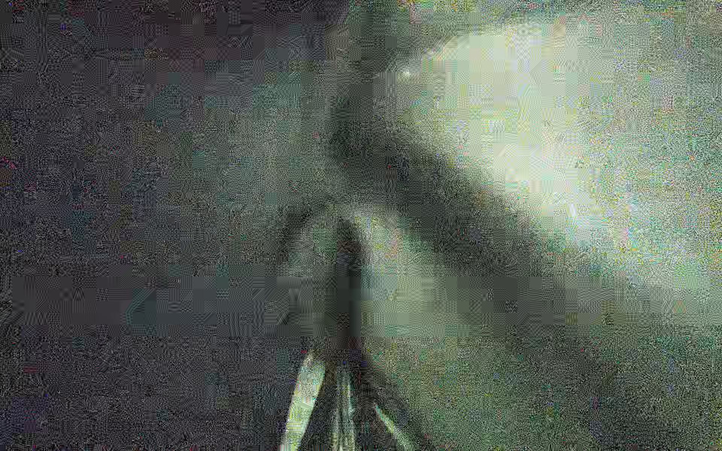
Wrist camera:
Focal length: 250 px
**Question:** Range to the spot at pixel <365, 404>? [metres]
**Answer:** 0.08 metres

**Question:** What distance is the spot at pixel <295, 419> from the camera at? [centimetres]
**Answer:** 7 centimetres

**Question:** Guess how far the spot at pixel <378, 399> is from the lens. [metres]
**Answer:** 0.07 metres

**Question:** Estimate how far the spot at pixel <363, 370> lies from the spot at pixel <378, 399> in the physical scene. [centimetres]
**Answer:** 2 centimetres

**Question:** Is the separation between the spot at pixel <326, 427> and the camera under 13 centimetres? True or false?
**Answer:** true

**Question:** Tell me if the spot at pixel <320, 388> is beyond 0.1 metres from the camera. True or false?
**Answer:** false

